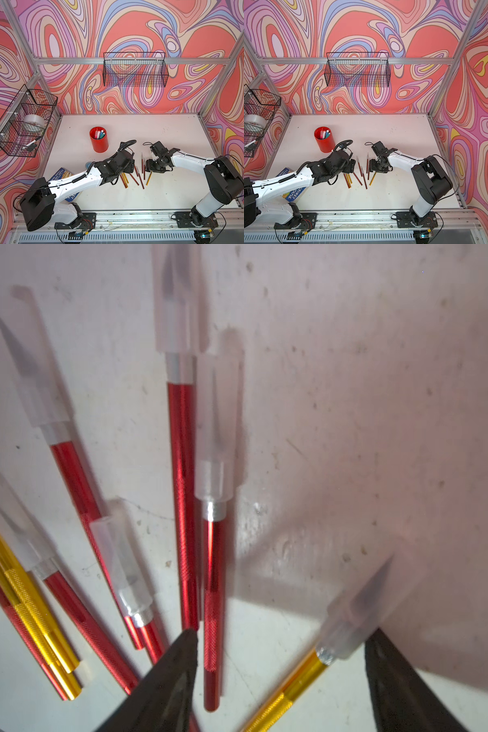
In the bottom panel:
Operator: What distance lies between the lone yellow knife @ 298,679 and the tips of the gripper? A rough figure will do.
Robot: roughly 0.03 metres
